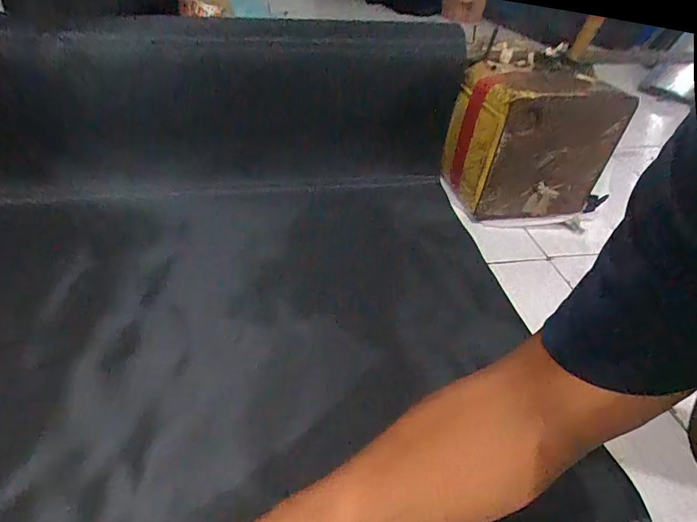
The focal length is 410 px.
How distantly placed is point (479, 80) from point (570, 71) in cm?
17.9

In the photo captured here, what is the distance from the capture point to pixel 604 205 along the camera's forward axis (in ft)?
2.651

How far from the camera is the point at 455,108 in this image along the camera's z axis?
29.33 inches

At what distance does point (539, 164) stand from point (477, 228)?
15.1 cm

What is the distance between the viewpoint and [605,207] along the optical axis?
0.807 metres

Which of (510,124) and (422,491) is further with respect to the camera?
(510,124)

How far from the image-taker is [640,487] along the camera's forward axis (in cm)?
46.1

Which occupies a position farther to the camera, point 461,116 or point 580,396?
point 461,116

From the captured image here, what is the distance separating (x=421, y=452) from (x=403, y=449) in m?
0.013

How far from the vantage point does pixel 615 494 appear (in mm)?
411

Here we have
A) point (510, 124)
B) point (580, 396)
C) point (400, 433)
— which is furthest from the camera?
point (510, 124)

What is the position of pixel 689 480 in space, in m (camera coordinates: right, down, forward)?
(0.371, 0.240, 0.450)

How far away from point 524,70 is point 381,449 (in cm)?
69.7

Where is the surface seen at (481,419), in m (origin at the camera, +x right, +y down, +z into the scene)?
(0.093, 0.112, 0.291)

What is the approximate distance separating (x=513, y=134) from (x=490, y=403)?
0.514 metres

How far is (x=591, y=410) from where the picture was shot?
266 mm

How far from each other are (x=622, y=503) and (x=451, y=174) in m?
0.583

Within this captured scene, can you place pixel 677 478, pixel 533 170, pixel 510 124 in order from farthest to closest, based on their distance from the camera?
pixel 533 170 > pixel 510 124 > pixel 677 478

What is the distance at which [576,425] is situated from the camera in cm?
26.9

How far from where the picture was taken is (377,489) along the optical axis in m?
0.293

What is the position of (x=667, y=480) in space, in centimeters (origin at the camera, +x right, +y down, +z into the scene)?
(35.3, 24.3, 45.7)

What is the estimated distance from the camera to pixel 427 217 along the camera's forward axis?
711mm

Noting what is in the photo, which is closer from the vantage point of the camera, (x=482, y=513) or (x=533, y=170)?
(x=482, y=513)
